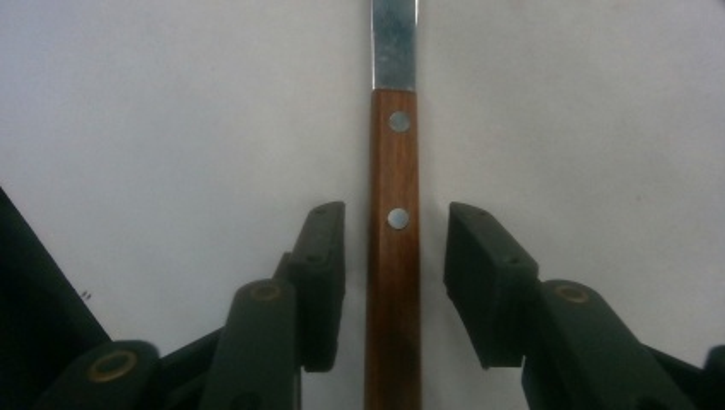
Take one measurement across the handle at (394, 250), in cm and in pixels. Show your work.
Real size ≈ 1.1 cm
Endpoints: (370, 250), (418, 250)
Apparent size = 418 - 370 = 48 px
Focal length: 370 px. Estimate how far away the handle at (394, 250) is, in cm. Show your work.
Depth = focal length · real size / apparent size = 370 · 1.1 / 48 = 8.5 cm
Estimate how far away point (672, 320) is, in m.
0.11
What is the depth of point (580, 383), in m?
0.05
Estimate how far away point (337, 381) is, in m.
0.11
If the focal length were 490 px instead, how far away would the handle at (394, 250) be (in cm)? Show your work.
Depth = focal length · real size / apparent size = 490 · 1.1 / 48 = 11.2 cm
